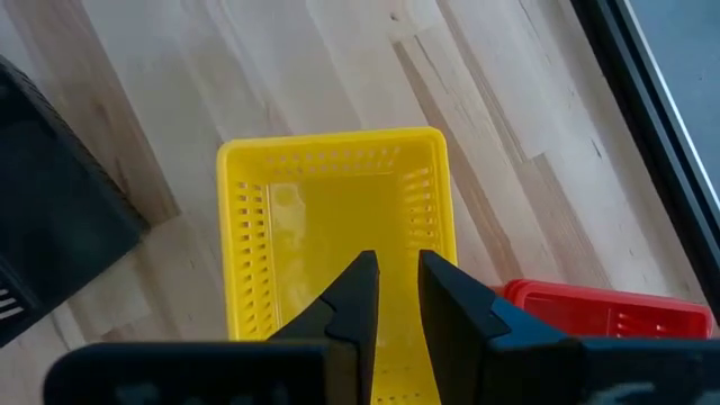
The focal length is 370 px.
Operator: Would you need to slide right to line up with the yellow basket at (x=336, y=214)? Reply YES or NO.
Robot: NO
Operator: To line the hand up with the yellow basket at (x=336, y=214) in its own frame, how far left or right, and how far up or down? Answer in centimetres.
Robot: left: 3.0 cm / down: 3.7 cm
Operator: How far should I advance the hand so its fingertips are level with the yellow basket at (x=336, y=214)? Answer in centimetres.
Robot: about 13.2 cm
